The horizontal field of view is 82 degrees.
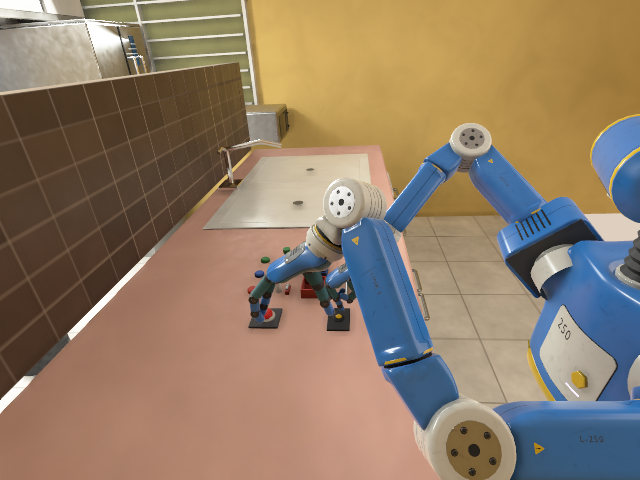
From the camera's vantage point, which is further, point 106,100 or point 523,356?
point 523,356

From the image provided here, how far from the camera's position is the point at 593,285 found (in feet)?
2.064

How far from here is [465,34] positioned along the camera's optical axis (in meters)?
3.017

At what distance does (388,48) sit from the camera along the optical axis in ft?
10.205

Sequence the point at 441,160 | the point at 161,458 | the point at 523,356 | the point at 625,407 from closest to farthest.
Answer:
the point at 625,407, the point at 161,458, the point at 441,160, the point at 523,356

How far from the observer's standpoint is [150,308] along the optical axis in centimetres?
108.4

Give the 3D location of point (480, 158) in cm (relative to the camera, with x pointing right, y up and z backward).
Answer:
(38.6, 19.6, -88.1)

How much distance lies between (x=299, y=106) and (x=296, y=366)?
9.728 feet

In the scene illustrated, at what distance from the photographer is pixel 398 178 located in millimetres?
3629

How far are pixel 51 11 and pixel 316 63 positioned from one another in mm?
2066

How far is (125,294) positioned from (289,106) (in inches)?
105.06

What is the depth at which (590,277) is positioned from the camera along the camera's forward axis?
2.100ft

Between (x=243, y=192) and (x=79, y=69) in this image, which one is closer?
(x=243, y=192)

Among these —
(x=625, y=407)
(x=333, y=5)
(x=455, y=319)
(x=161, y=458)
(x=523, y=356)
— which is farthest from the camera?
(x=333, y=5)

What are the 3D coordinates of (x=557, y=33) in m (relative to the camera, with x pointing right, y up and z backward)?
(1.918, 1.667, -2.960)

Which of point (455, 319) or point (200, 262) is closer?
point (200, 262)

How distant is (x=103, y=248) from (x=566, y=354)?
124.2cm

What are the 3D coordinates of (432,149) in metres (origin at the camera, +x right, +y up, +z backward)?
(1.065, 0.857, -3.471)

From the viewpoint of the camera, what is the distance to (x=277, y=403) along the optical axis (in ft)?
2.516

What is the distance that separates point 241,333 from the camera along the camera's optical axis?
0.965 m

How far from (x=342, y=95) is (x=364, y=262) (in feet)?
10.314

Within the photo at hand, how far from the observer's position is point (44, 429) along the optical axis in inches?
29.26

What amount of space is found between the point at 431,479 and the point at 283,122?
114.90 inches
